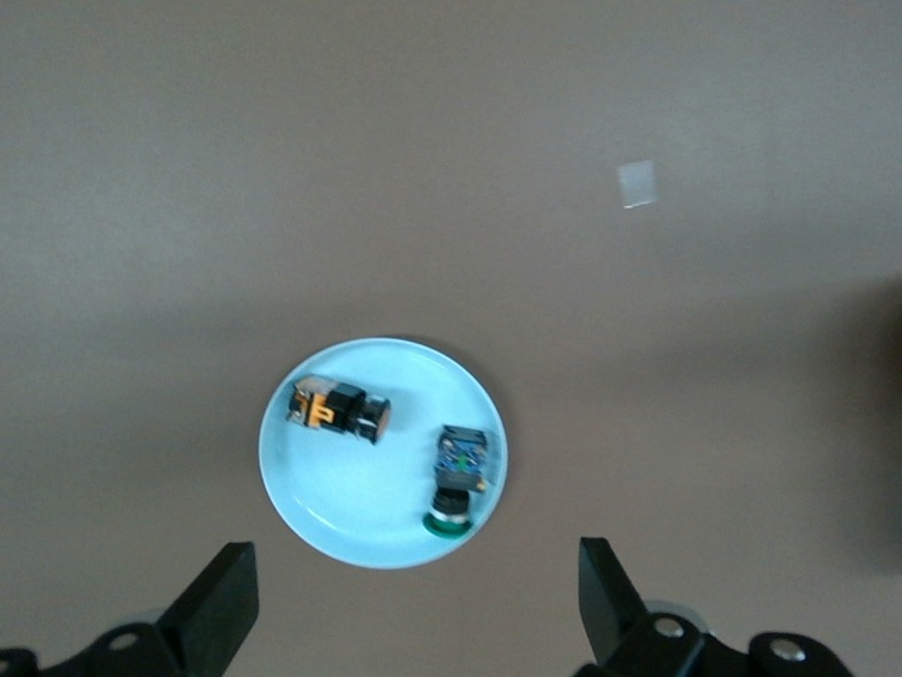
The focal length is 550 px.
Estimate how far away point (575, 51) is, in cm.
36.8
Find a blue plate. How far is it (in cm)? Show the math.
Pixel: (355, 497)
Edges: (260, 453), (506, 453)
Apparent size = 506 - 260 = 246 px
Physical size ≈ 18.5 cm
Distance from the camera = focal length × physical size / apparent size = 550 × 18.5 / 246 = 41.4 cm
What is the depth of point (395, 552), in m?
0.434
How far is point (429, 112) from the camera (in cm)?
37.5
